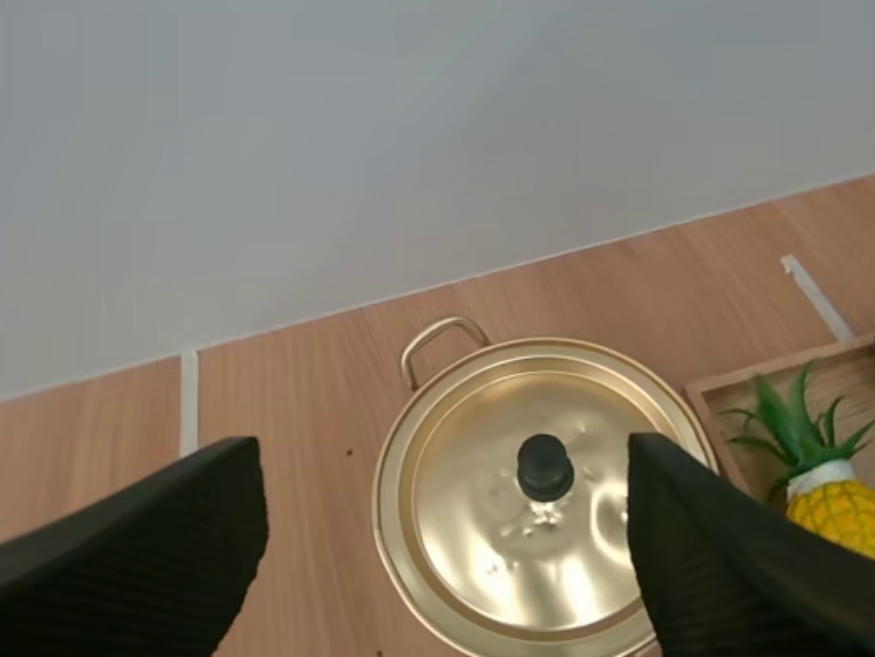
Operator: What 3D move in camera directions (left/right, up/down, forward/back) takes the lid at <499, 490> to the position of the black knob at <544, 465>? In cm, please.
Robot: right: 2.1cm, then up: 1.7cm, then back: 1.9cm
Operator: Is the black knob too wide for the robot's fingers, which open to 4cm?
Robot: no
